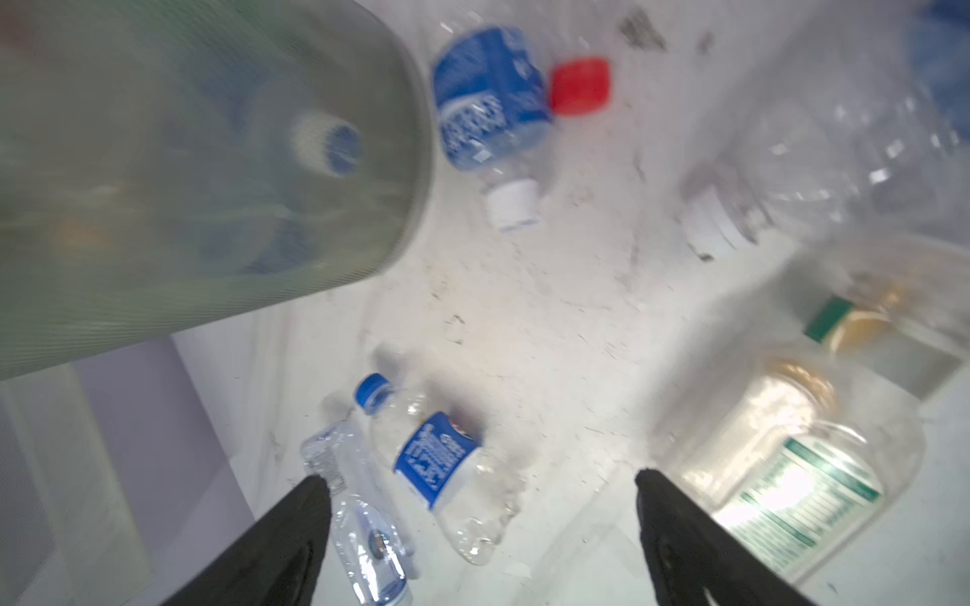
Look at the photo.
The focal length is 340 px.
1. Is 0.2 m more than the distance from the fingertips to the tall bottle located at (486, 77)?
yep
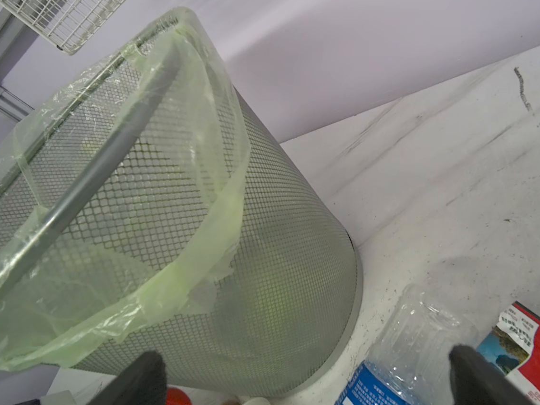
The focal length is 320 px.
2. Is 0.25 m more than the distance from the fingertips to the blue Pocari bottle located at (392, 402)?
yep
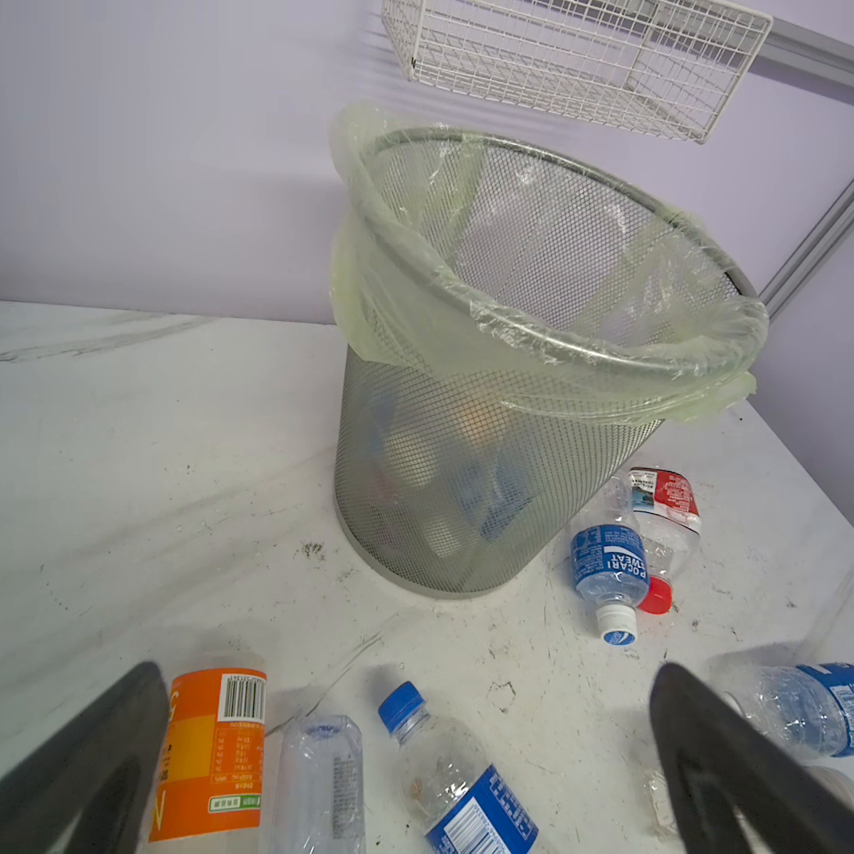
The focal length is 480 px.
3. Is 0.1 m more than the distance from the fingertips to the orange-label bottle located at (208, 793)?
nope
